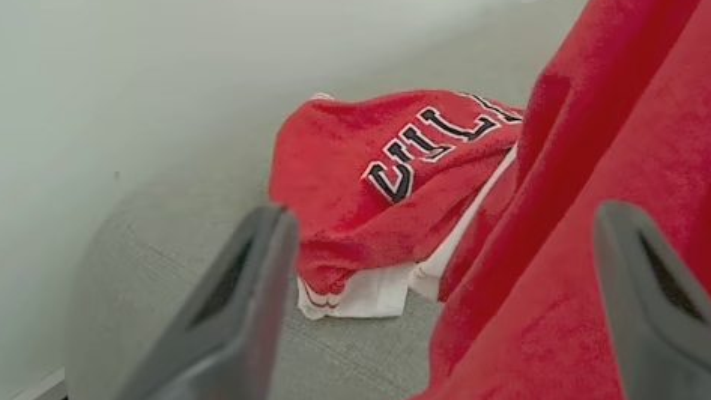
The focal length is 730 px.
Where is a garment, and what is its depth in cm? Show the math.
Position in the image: (388, 163)
Edge pixels: (393, 95), (398, 313)
Size in the image = √((398 - 393)² + (313 - 95)²) = 218 px
True size ≈ 14.9 cm
Depth = focal length · true size / size in the image = 730 · 14.9 / 218 = 49.9 cm
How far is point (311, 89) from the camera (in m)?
0.92
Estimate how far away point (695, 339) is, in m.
0.08
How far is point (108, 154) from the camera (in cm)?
67.7
